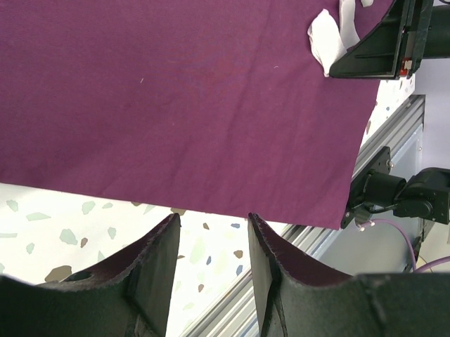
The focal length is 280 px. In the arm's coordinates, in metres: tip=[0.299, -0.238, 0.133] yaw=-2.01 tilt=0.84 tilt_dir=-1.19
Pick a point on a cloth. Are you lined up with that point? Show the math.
Cloth: pixel (195, 104)
Spot straight below the gripper: (135, 169)
Offset right in the picture: about 0.063 m
Offset up in the picture: about 0.054 m
Picture right, in the arm's axes = (cos(yaw), sin(yaw)) = (cos(-2.01), sin(-2.01)) = (-0.425, -0.905)
Picture up, in the arm's axes = (-sin(yaw), cos(yaw)) = (0.905, -0.425)
Move = offset right * picture right + offset up * picture up = 0.063 * (-0.425, -0.905) + 0.054 * (0.905, -0.425) = (0.022, -0.080) m
New position = tip + move = (0.299, -0.238) + (0.022, -0.080) = (0.321, -0.318) m
Length of the move = sqrt(0.022^2 + (-0.080)^2) = 0.083 m
Lined up (within 0.02 m)? 0.083 >= 0.02, so no
